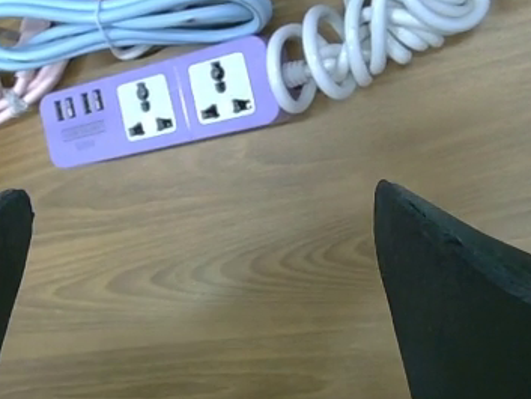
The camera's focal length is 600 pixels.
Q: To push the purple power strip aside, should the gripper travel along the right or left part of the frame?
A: left
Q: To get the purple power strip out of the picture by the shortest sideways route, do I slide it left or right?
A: left
